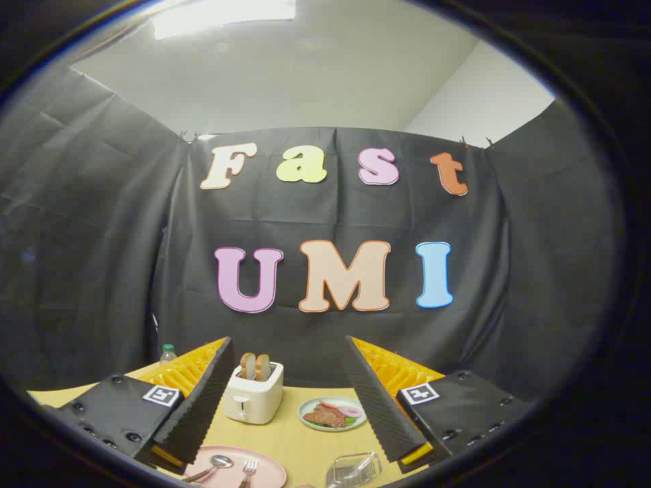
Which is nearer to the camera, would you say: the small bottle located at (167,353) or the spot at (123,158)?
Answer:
small bottle located at (167,353)
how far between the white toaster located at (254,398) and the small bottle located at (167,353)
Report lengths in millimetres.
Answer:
275
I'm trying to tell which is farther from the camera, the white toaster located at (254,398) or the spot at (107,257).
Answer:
spot at (107,257)
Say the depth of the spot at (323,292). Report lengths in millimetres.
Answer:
834
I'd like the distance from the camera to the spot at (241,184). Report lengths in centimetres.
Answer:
100.4
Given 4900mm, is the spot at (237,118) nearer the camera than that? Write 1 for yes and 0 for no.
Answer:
1
